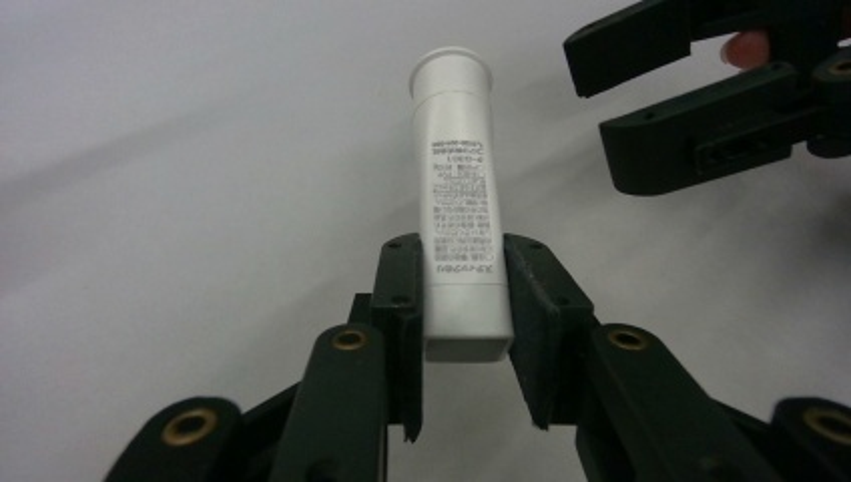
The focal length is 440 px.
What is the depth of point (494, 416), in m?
0.12
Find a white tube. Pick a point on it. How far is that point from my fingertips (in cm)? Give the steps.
Where the fingertips would meet: at (462, 270), depth ~ 11.4 cm
White tube: at (468, 312), depth ~ 8.0 cm
Forward = object depth - fingertip depth = 8.0 - 11.4 = -3.4 cm
Right of the fingertips ~ -0.2 cm
Down from the fingertips ~ 0.6 cm
Straight-line distance = sqrt(forward**2 + right**2 + down**2) = sqrt((-3.4)**2 + (-0.2)**2 + 0.6**2) = 3.5 cm
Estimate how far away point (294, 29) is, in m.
0.24
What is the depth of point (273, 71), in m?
0.21
